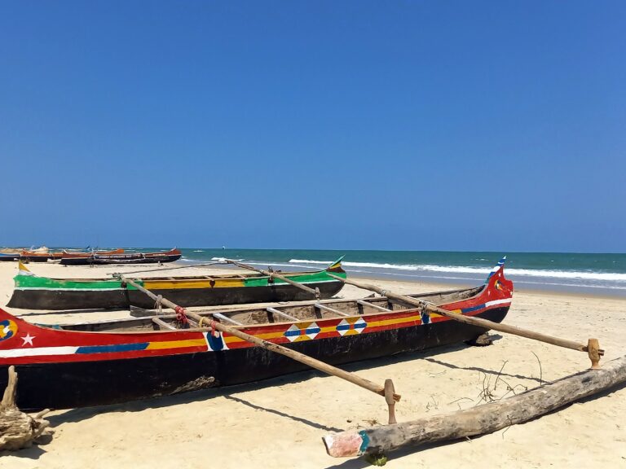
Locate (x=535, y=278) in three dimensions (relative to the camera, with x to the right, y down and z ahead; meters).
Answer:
(13.30, 2.69, 26.89)

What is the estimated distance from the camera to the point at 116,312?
11326 millimetres

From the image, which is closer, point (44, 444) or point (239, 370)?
point (44, 444)

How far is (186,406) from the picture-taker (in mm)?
5277

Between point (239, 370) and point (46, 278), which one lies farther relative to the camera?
point (46, 278)

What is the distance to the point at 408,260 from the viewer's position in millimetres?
54801

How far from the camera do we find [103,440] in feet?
14.0

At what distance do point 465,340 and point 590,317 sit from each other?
18.7 ft

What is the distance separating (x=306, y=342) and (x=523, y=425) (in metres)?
2.87

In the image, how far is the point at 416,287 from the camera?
20.1 meters

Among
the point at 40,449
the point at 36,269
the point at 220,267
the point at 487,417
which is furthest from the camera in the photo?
the point at 220,267

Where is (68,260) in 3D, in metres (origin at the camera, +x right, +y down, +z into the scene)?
(-16.58, 1.81, 27.84)

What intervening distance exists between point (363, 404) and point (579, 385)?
9.17 feet

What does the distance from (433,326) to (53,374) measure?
6.21 meters

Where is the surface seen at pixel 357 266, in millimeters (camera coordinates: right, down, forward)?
(4134, 3091, 41256)

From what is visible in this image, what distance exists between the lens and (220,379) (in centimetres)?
562

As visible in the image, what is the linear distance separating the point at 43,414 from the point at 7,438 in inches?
12.8

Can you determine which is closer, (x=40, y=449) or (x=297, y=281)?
(x=40, y=449)

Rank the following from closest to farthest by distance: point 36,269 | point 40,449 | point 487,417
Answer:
point 40,449
point 487,417
point 36,269

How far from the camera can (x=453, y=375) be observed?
705 centimetres

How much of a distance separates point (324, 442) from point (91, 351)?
2.79 meters

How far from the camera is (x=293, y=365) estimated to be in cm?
629

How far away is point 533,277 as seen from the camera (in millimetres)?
28282
